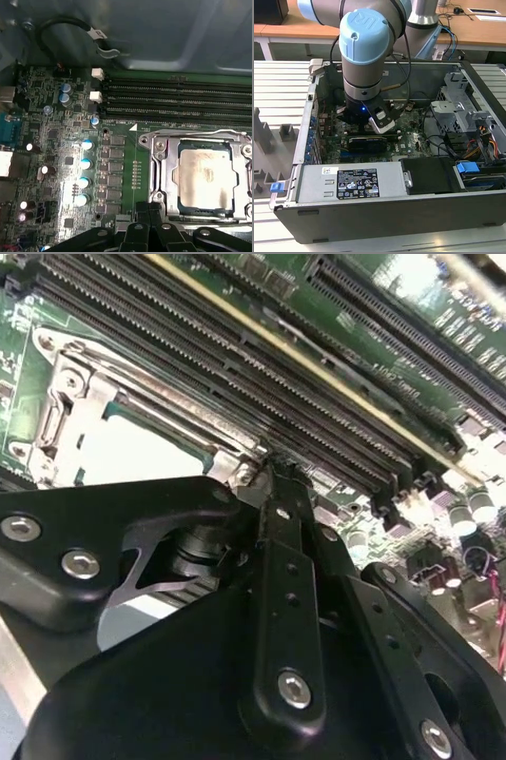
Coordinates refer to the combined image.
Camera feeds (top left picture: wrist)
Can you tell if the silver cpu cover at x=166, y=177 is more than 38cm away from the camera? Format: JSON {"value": false}
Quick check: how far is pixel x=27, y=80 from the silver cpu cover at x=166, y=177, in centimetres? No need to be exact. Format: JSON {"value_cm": 14}
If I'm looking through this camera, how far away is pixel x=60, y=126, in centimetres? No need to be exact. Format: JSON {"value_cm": 18}
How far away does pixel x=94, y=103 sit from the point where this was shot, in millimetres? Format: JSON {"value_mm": 182}
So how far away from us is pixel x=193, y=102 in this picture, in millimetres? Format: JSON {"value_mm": 187}
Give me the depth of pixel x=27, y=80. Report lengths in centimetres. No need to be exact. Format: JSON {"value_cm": 20}
